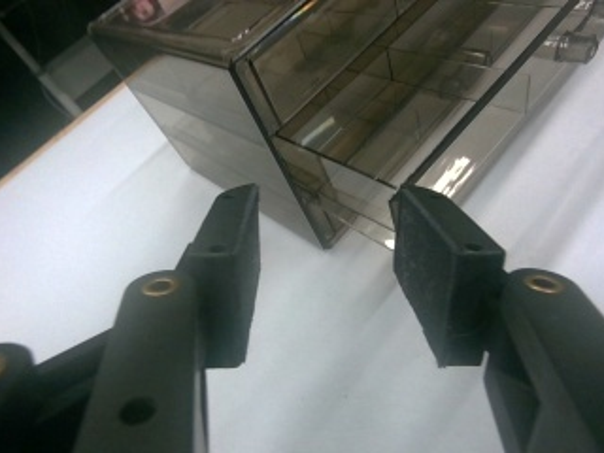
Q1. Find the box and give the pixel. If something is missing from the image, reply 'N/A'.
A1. [327, 104]

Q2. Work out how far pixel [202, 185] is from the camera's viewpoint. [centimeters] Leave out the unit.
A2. 26.1

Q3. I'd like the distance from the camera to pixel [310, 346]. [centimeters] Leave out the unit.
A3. 17.0

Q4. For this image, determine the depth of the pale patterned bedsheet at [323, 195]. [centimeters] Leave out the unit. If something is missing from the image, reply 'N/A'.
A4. N/A

